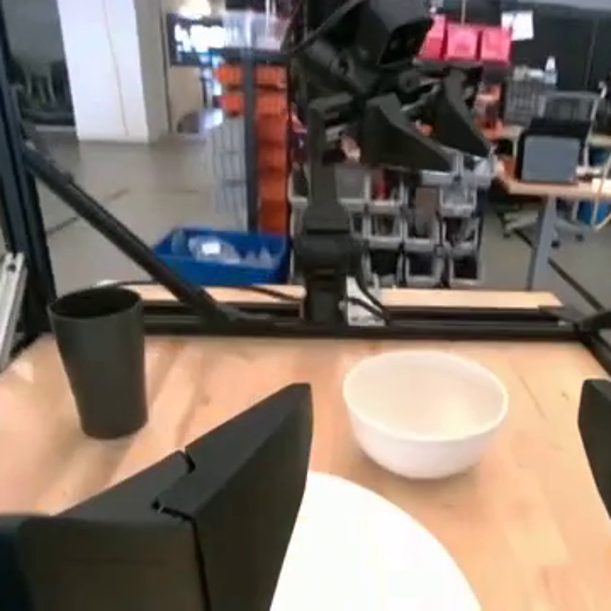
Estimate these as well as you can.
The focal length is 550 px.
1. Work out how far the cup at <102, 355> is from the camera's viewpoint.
About 473 millimeters.
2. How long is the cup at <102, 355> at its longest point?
I'd guess 144 millimeters.
